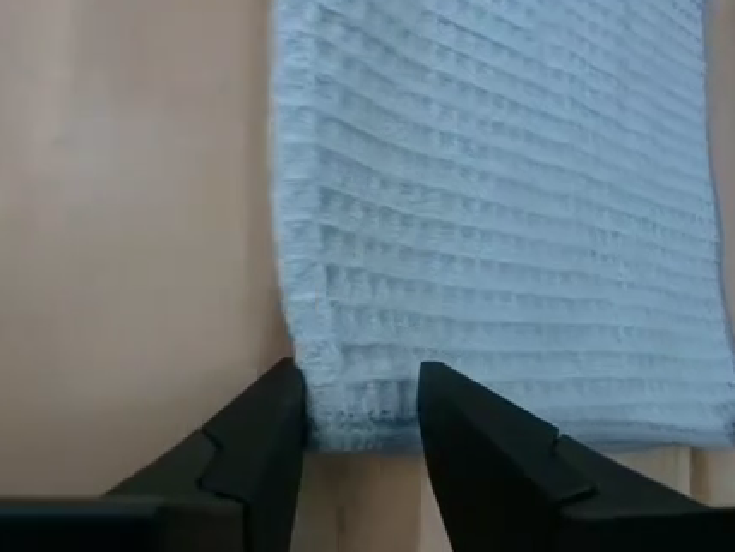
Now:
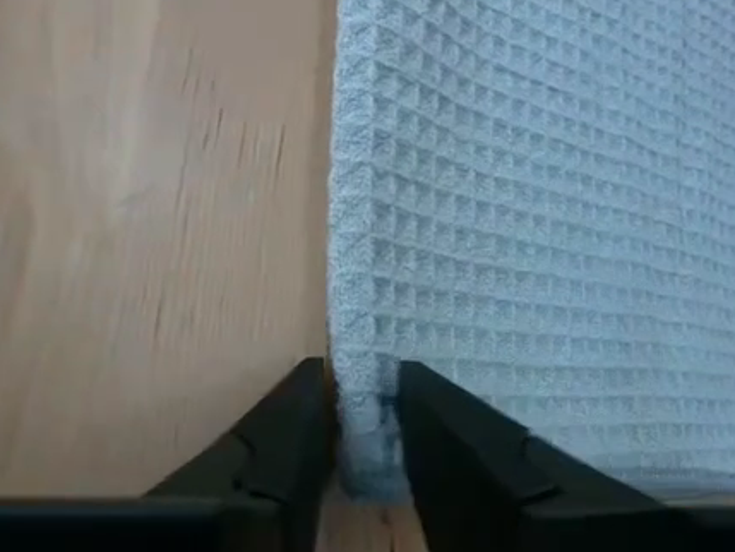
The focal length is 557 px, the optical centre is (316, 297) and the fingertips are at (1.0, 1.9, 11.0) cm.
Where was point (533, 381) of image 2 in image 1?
[479, 336]
